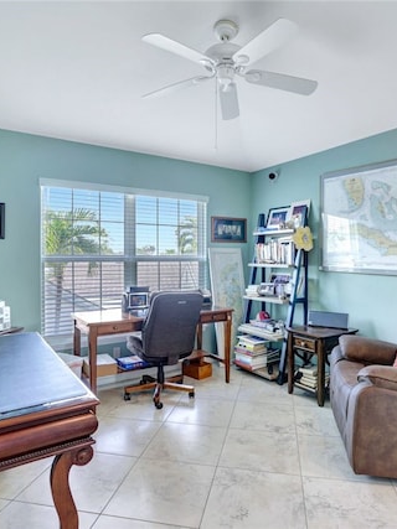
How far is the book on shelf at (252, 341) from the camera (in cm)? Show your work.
Edges: (236, 340), (268, 342)
Physical size ≈ 34.4 cm
Apparent size = √((268 - 236)² + (342 - 340)²) = 32 px
Focal length ≈ 340 px
Depth = focal length × physical size / apparent size = 340 × 34.4 / 32 = 365.5 cm
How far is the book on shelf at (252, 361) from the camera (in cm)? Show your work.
Edges: (234, 359), (267, 362)
Physical size ≈ 35.5 cm
Apparent size = √((267 - 234)² + (362 - 359)²) = 33 px
Depth = focal length × physical size / apparent size = 340 × 35.5 / 33 = 365.8 cm
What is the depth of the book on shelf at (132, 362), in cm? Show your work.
Edges: (118, 368), (148, 363)
Physical size ≈ 29.4 cm
Apparent size = √((148 - 118)² + (368 - 363)²) = 30 px
Depth = focal length × physical size / apparent size = 340 × 29.4 / 30 = 333.2 cm
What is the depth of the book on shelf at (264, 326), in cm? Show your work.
Edges: (249, 323), (284, 327)
Physical size ≈ 38.3 cm
Apparent size = √((284 - 249)² + (327 - 323)²) = 35 px
Depth = focal length × physical size / apparent size = 340 × 38.3 / 35 = 372.1 cm
